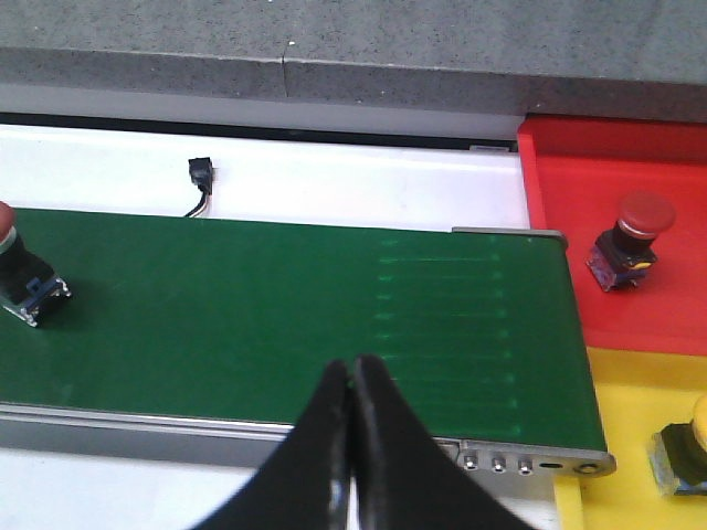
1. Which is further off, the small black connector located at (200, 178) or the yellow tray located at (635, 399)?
The small black connector, it's more distant.
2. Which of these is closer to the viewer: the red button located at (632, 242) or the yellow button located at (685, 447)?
The yellow button is the nearer one.
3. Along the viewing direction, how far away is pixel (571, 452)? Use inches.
The camera is 11.1 in from pixel (571, 452).
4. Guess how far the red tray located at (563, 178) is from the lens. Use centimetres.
Estimated at 51.0 cm.
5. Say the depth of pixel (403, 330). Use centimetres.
It's about 33.3 cm away.
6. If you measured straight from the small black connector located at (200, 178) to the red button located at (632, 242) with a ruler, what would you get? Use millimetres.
It's about 365 mm.
